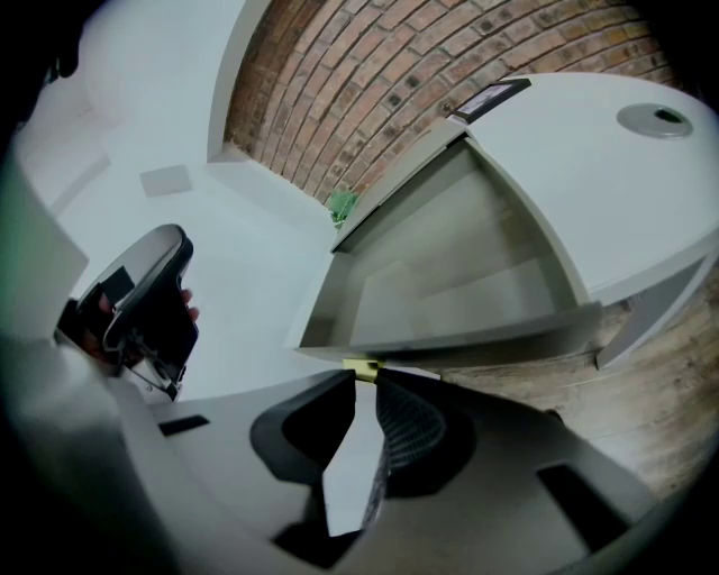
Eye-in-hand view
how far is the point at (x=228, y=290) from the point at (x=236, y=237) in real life 23.0 cm
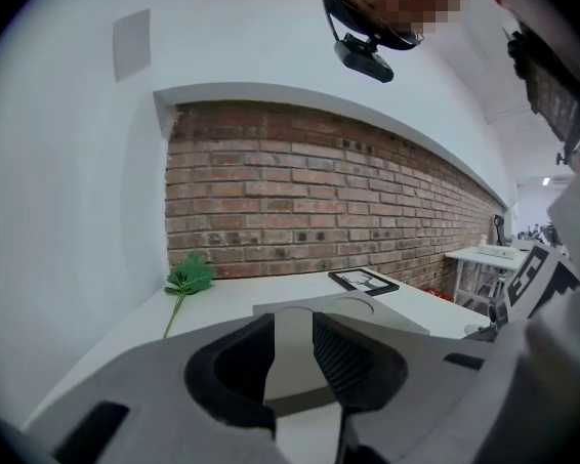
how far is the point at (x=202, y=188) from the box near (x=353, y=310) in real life 57.7 cm
